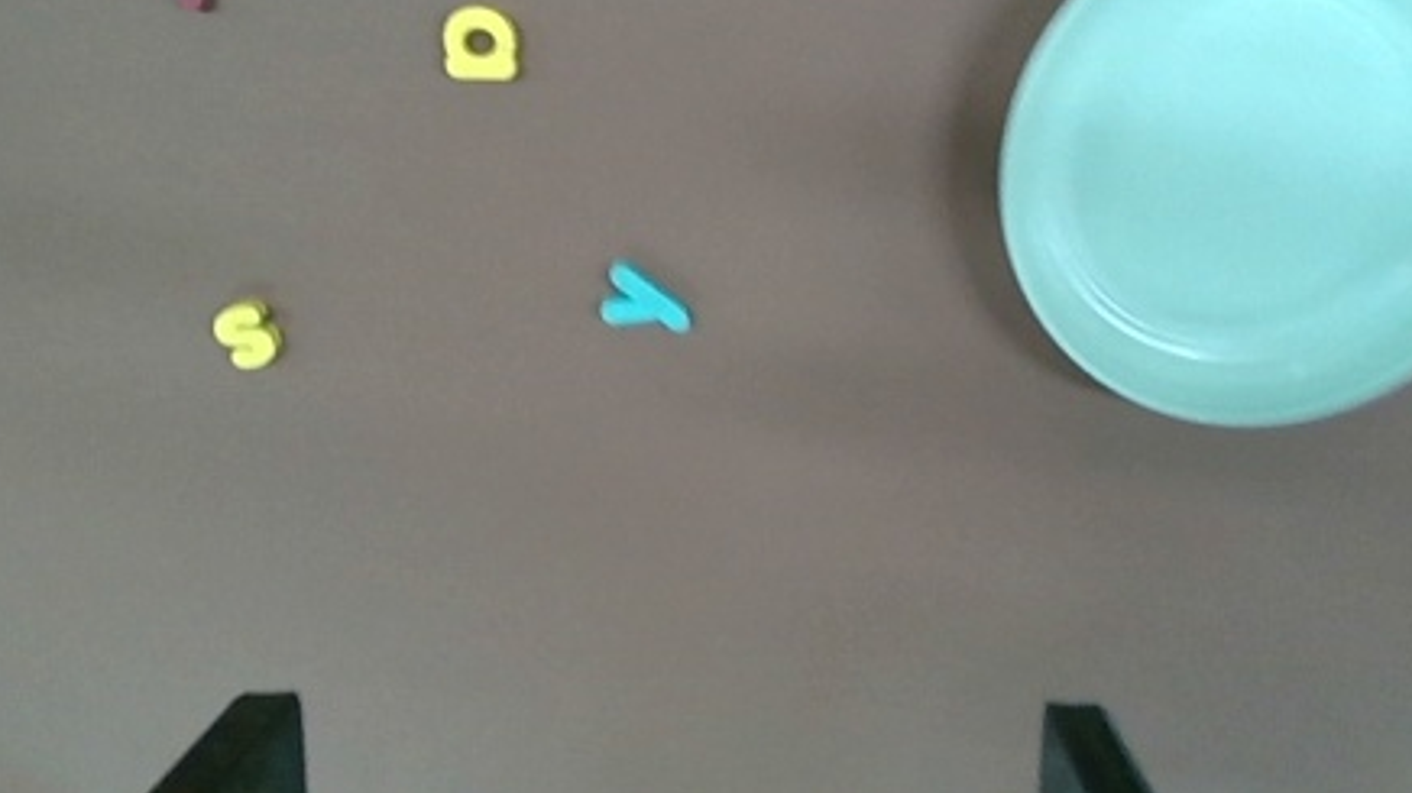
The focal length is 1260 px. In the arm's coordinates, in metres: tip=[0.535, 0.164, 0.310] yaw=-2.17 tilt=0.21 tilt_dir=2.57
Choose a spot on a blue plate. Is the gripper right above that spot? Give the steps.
Blue plate: pixel (1287, 140)
Where the gripper would land: (722, 165)
Gap right in the picture ≈ 0.207 m
Gap up in the picture ≈ 0.008 m
Picture right, in the arm's axes = (cos(yaw), sin(yaw)) = (cos(-2.17), sin(-2.17)) = (-0.564, -0.826)
Picture up, in the arm's axes = (-sin(yaw), cos(yaw)) = (0.826, -0.564)
Move = gap right * picture right + gap up * picture up = 0.207 * (-0.564, -0.826) + 0.008 * (0.826, -0.564) = (-0.110, -0.175) m
New position = tip + move = (0.535, 0.164) + (-0.110, -0.175) = (0.425, -0.011) m
Distance to move = sqrt((-0.110)^2 + (-0.175)^2) = 0.207 m
Lined up (within 0.02 m)? 0.207 >= 0.02, so no
